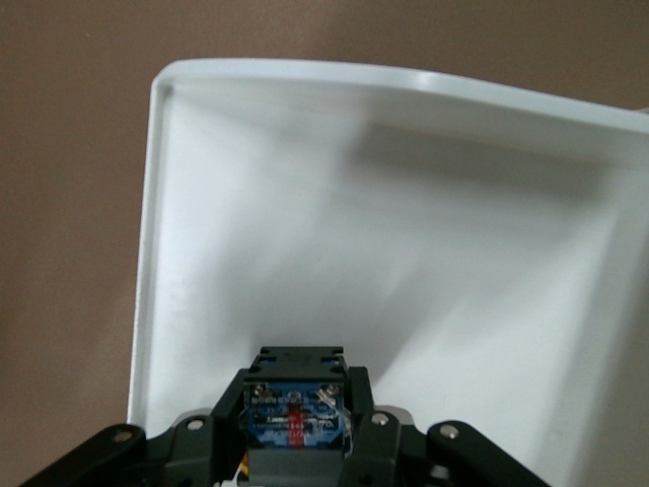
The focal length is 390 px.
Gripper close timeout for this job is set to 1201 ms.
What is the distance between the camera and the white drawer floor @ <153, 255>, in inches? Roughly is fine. 6 inches
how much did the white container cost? Can't tell its price from a photo.
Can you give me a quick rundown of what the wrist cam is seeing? A white container with raised edges and rounded corners sits on a plain brown surface, and it looks empty in the part we can see. Black gripper parts with a blue circuit board or servo-like module between them show at the bottom of the frame. Soft shadows fall across the inside of the container.
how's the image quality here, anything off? It's a bit soft and grainy, with blurry shadows, but the main shapes are easy to make out.
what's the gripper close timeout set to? 1201 ms
